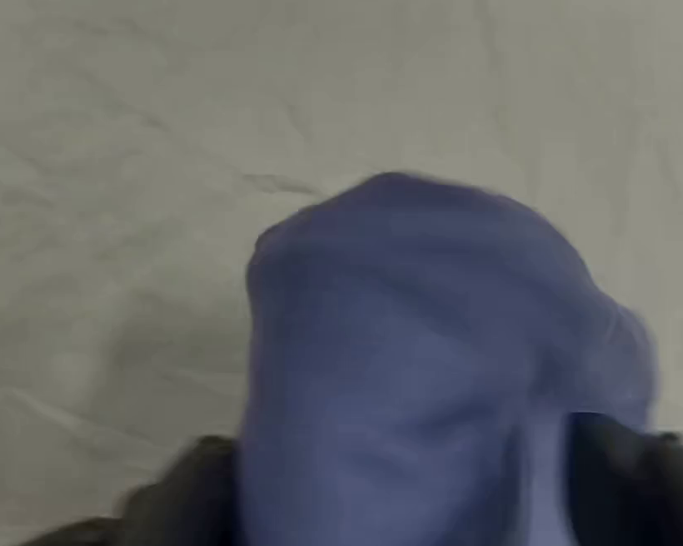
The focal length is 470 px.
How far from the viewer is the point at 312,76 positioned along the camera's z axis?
0.258 m

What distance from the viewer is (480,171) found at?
0.269m

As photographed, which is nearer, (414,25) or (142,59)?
(142,59)

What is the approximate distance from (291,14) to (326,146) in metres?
0.096

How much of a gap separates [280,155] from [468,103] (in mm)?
129

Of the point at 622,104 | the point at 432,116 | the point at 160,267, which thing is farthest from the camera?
the point at 622,104

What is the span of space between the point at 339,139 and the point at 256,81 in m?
0.058

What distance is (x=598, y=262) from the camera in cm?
27.3

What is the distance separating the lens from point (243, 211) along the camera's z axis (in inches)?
9.44

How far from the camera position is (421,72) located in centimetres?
27.8

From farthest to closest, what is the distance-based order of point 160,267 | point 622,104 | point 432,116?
1. point 622,104
2. point 432,116
3. point 160,267

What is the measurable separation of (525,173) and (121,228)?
238mm

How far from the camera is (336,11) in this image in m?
0.275

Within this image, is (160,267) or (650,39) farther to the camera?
(650,39)

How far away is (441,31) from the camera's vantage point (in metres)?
0.292

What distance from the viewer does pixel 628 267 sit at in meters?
0.278

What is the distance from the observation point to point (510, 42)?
30.7 cm

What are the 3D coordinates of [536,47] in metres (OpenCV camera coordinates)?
(0.147, -0.176, 0.314)

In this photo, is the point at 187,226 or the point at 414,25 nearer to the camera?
the point at 187,226

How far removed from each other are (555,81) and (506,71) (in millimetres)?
46

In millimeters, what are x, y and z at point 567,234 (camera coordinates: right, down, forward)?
(142, -23, 272)

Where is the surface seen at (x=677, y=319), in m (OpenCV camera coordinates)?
(0.236, 0.041, 0.278)
